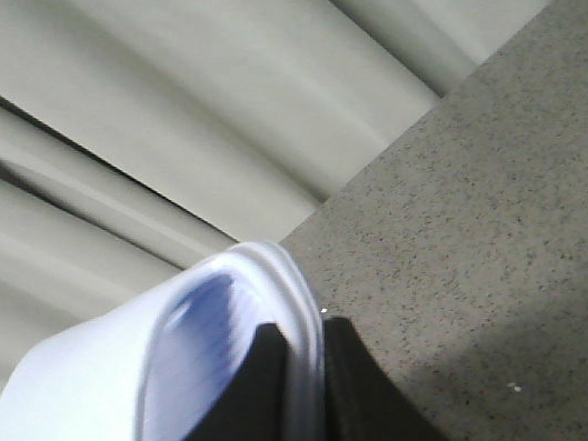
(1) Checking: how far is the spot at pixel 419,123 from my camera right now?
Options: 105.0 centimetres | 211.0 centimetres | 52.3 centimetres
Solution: 52.3 centimetres
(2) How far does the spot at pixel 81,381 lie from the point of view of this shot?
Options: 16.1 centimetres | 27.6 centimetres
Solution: 16.1 centimetres
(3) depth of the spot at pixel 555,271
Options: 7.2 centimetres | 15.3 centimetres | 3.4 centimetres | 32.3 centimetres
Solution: 32.3 centimetres
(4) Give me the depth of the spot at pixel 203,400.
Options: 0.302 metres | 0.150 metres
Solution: 0.150 metres
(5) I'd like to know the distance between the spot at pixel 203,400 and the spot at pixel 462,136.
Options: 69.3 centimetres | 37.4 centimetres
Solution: 37.4 centimetres
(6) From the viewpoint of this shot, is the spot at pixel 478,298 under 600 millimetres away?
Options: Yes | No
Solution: Yes
